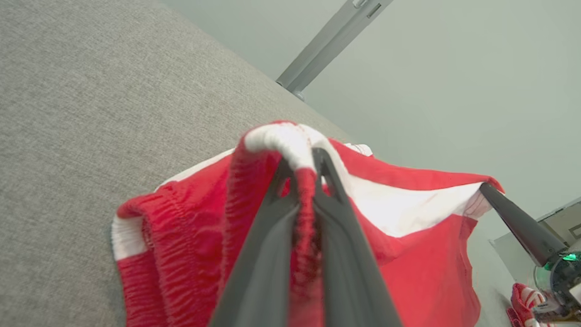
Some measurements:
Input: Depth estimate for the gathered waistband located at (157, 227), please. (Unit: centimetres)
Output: Around 14.9 centimetres.
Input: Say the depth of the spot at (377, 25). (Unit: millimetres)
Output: Around 623 millimetres.
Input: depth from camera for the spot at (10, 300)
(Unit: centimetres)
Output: Around 11.1 centimetres.
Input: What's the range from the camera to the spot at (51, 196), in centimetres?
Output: Around 13.6 centimetres.
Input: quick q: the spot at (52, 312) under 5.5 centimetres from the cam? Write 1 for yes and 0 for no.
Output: 0
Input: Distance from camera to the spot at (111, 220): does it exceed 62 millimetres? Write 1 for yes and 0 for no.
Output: 1
